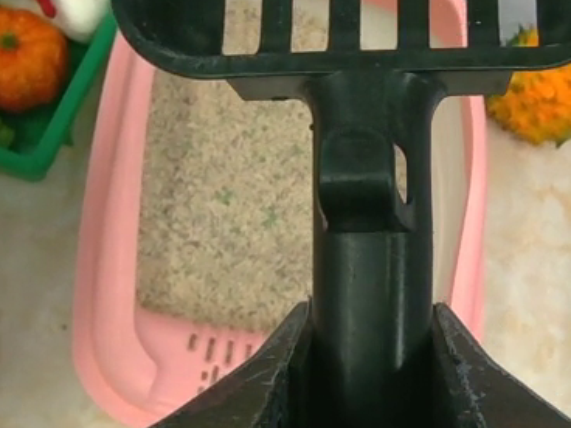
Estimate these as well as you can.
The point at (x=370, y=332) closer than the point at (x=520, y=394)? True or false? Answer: False
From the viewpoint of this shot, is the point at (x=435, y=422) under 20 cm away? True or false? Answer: True
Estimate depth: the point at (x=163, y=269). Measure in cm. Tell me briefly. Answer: About 52.4 cm.
